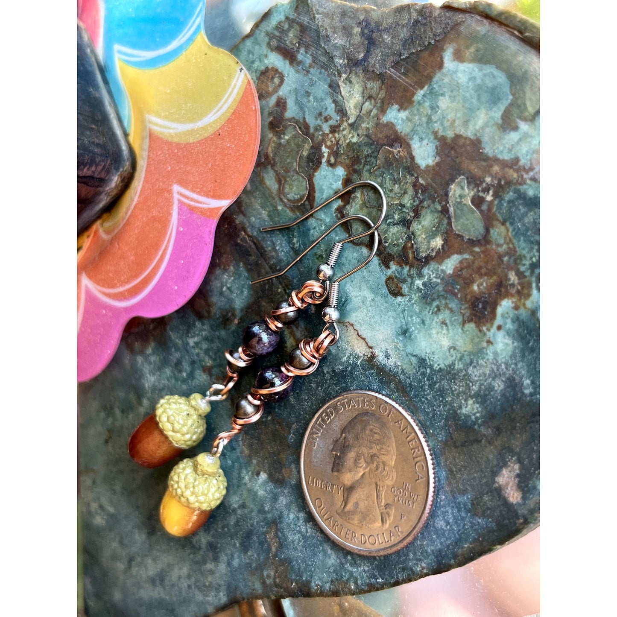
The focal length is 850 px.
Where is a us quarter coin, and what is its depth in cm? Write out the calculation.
Pixel: (366, 472)
Edge pixels: (349, 392), (385, 554)
Apparent span = √((385 − 349)² + (554 − 392)²) = 166 px
Actual span ≈ 2.4 cm
Distance from the camera = focal length × actual span ÷ apparent span = 850 × 2.4 ÷ 166 = 12.3 cm
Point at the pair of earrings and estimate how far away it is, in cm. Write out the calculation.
Pixel: (269, 385)
Edge pixels: (160, 521), (382, 192)
Apparent span = √((382 − 160)² + (521 − 192)²) = 397 px
Actual span ≈ 5.9 cm
Distance from the camera = focal length × actual span ÷ apparent span = 850 × 5.9 ÷ 397 = 12.6 cm
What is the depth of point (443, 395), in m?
0.118
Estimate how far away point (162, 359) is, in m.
0.138
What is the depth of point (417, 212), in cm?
11.9
